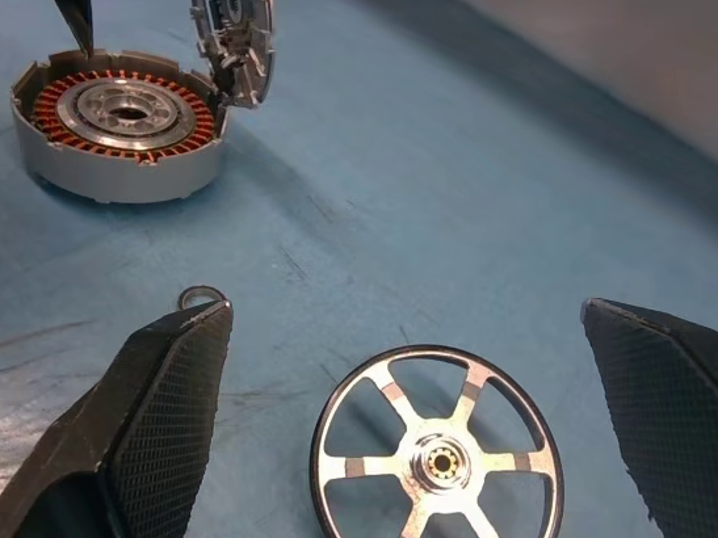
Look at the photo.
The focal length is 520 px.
Prompt: How far from the camera would you say the spot at pixel x=133, y=294 is?
Response: Roughly 0.212 m

Prompt: Pick the farther one: the spot at pixel x=259, y=374 or the spot at pixel x=709, y=332.
Response: The spot at pixel x=259, y=374

Prompt: What distance separates the spot at pixel x=305, y=248 from the camera?
Response: Roughly 0.259 m

Prompt: Between the spot at pixel x=559, y=520 and the spot at pixel x=525, y=32, which is nearer the lens?
Response: The spot at pixel x=559, y=520

Prompt: Does the spot at pixel x=58, y=277 lie beyond 0.12 m of the camera? Return a boolean.
Response: True

Prompt: Determine the distance from the spot at pixel x=58, y=277 to the spot at pixel x=305, y=248.
Response: Roughly 0.109 m

